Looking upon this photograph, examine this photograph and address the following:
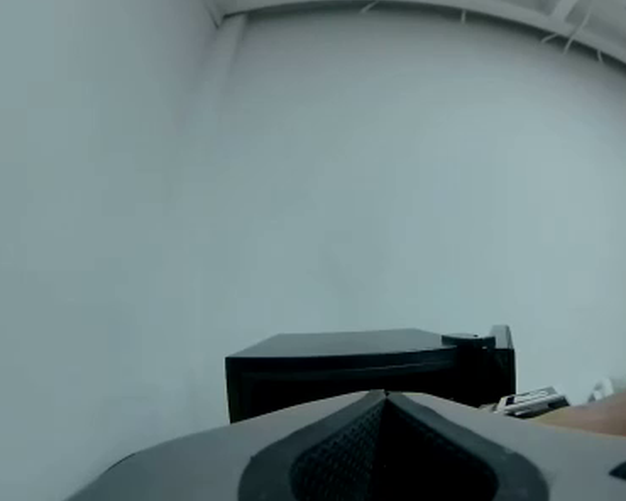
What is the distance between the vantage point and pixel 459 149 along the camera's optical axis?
36.52 inches

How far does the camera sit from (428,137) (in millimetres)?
959

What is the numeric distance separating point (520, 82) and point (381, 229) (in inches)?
46.27

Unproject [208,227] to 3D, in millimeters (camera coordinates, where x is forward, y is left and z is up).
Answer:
(1030, 414, 92)

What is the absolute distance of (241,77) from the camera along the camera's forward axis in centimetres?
117.0

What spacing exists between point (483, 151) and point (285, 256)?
0.941m

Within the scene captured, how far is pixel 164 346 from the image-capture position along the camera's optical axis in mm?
931

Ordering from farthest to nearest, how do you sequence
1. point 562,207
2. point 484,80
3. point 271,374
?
1. point 484,80
2. point 562,207
3. point 271,374

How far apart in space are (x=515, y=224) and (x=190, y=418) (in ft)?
5.088

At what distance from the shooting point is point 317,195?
38.66 inches

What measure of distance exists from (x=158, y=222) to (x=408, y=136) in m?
1.072

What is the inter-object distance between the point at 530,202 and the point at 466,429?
1193 mm

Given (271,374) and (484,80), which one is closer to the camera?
(271,374)

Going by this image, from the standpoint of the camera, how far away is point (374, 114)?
1.017 m

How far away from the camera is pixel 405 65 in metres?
1.052

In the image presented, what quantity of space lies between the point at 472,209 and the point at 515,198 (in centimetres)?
22.1

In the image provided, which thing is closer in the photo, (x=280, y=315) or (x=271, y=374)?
(x=271, y=374)

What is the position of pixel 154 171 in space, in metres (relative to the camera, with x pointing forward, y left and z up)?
(0.961, 0.624, 0.304)

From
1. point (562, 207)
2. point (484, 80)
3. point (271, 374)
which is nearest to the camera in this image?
point (271, 374)

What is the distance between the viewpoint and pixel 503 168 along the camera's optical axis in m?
0.880

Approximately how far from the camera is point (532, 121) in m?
0.894

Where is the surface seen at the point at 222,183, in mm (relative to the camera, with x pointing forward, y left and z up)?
(1057, 374, 271)
